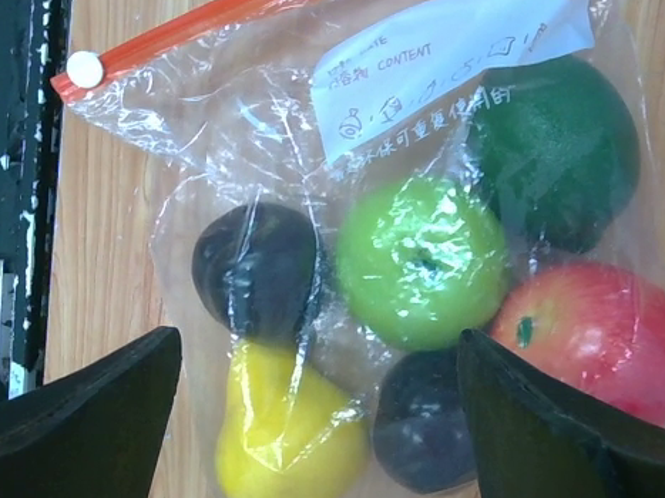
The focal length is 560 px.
Q1. I want to know how far pixel (128,335) is from the camera.
A. 19.0 centimetres
B. 31.1 centimetres
A1. B

Q2. How far away does pixel (608,356) sit from the point where this was shot?
A. 20.3 centimetres
B. 33.5 centimetres
A2. A

Q3. Can you estimate how far pixel (426,54) is from pixel (128,335)?
A. 41.9 centimetres
B. 21.5 centimetres
A3. B

Q4. what is distance of pixel (231,473) to the camera
A. 15.1 centimetres
B. 23.3 centimetres
A4. B

Q5. What is the distance between the camera and pixel (91,286)?
A. 52.1 centimetres
B. 31.2 centimetres
A5. B

Q6. Let me check the distance from pixel (587,185) to pixel (608,356).
A. 6.6 centimetres
B. 11.5 centimetres
C. 20.1 centimetres
A6. A

